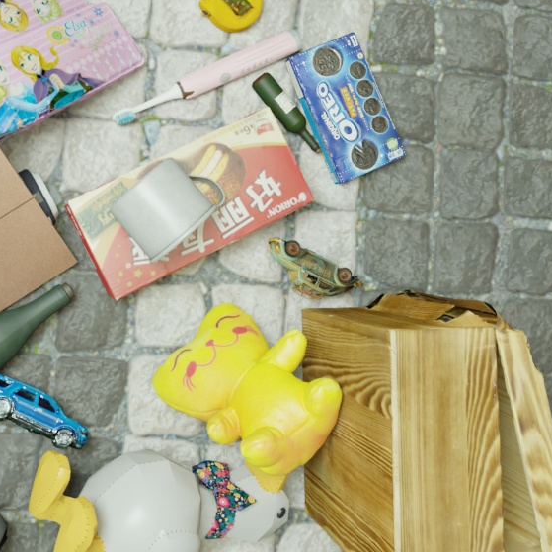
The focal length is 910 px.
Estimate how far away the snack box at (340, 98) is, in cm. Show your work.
Opposite edges: (318, 45), (372, 171)
Physical size across the view ≈ 15.0 cm
Size in the image = sqrt((372 - 318)^2 + (171 - 45)^2) = 137 px
Distance = focal length * physical size / size in the image = 910 * 15.0 / 137 = 99.6 cm
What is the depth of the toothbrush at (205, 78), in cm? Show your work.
Opposite edges: (113, 120), (298, 38)
Physical size across the view ≈ 21.7 cm
Size in the image = sqrt((298 - 113)^2 + (120 - 38)^2) = 202 px
Distance = focal length * physical size / size in the image = 910 * 21.7 / 202 = 97.8 cm
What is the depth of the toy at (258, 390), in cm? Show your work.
Opposite edges: (193, 335), (324, 442)
Physical size across the view ≈ 16.7 cm
Size in the image = sqrt((324 - 193)^2 + (442 - 335)^2) = 169 px
Distance = focal length * physical size / size in the image = 910 * 16.7 / 169 = 89.9 cm
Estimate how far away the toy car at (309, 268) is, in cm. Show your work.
Opposite edges: (268, 239), (361, 287)
Physical size across the view ≈ 11.1 cm
Size in the image = sqrt((361 - 268)^2 + (287 - 239)^2) = 105 px
Distance = focal length * physical size / size in the image = 910 * 11.1 / 105 = 96.2 cm
